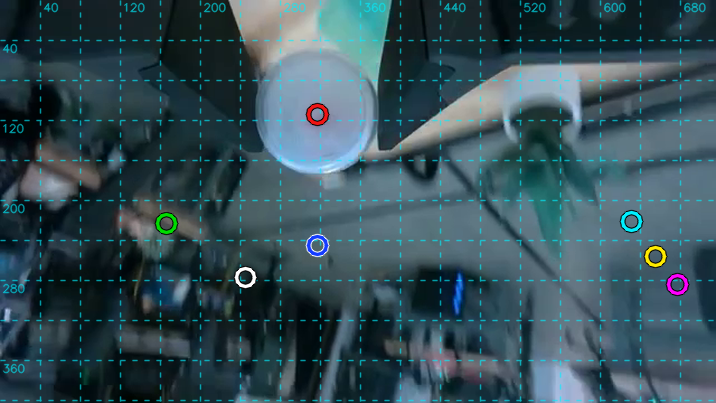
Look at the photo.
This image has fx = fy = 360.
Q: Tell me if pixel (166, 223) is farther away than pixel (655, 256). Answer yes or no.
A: No
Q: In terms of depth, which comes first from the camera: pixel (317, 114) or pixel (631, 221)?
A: That would be pixel (317, 114).
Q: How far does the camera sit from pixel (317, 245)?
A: Roughly 4.20 metres from the viewpoint.
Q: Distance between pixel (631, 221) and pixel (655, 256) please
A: About 0.54 metres, straight-line.
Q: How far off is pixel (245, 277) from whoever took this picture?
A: Around 4.80 metres.
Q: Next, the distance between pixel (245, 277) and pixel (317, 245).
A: Looks like 1.28 metres.
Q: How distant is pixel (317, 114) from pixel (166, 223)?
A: I'd say 1.99 metres.
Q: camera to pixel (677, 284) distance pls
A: I'd estimate 2.75 metres.
